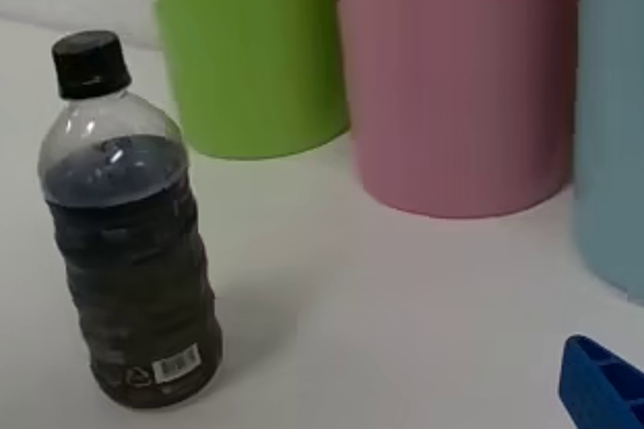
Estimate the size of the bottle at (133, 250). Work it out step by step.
True size: about 18.6 cm
Endpoints: (80, 34), (172, 404)
Apparent size = sqrt((172 - 80)^2 + (404 - 34)^2) = 381 px
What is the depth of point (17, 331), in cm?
47.4
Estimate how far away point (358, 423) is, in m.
0.38
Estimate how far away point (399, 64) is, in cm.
49.6
